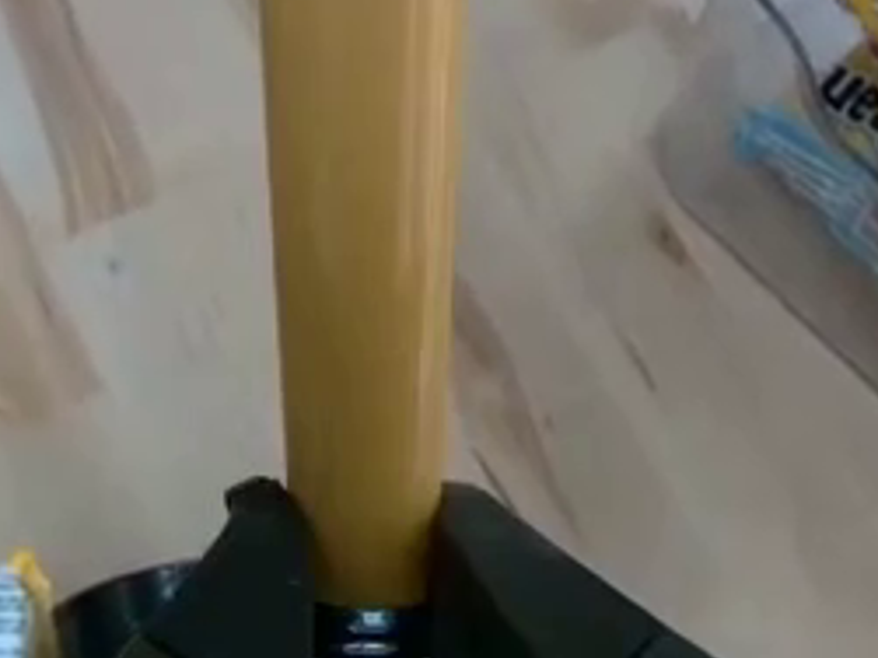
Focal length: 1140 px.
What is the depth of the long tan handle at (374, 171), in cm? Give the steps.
True size ≈ 1.5 cm
Opposite edges: (271, 171), (456, 171)
Size in the image = 456 − 271 = 185 px
Distance from the camera = focal length × true size ÷ size in the image = 1140 × 1.5 ÷ 185 = 9.2 cm
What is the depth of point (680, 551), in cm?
31.7
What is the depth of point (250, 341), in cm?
34.1
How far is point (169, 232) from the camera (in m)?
0.35
